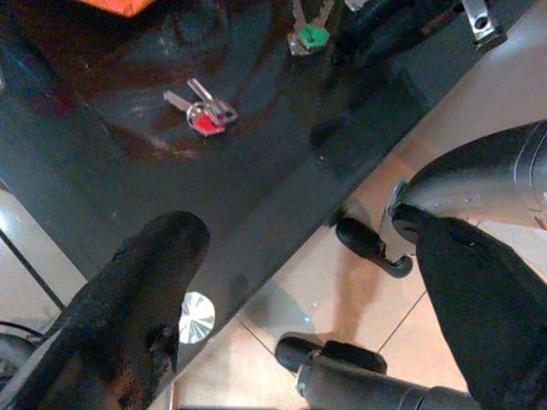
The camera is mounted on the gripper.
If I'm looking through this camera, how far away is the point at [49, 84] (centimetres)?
24.1 cm.
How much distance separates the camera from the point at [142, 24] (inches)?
10.1 in.
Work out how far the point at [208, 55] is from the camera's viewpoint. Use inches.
10.0 in.
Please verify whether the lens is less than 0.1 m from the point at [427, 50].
No.
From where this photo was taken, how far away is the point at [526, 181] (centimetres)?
29.1 cm.
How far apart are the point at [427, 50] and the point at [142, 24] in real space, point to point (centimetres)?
21.8 cm.
